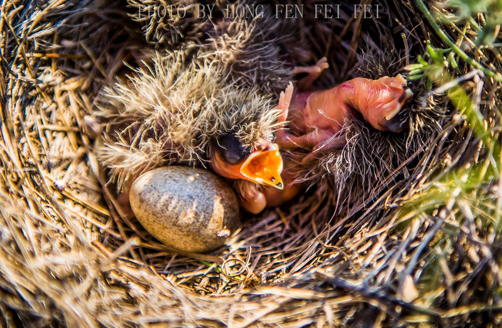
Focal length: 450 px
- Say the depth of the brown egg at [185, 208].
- 8.7 centimeters
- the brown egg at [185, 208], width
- 1.6 centimeters
